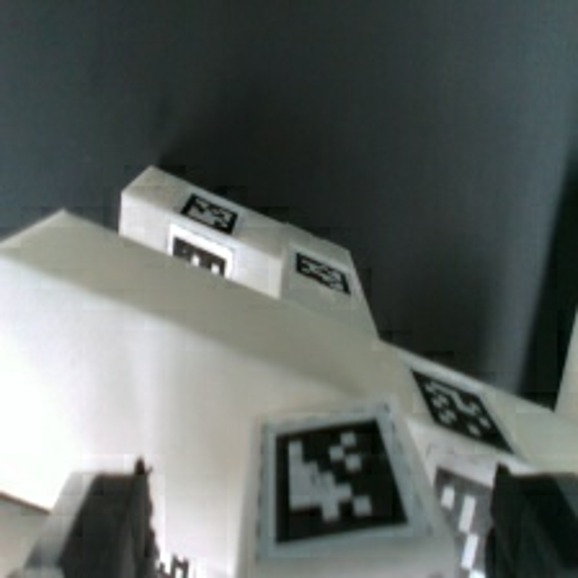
The range from the camera to the spot at column 119, row 290 is 9.8 cm.
The range from the camera to the spot at column 359, row 535 is 6.8 cm.
The range from the camera to the spot at column 220, row 189 is 19.6 cm.
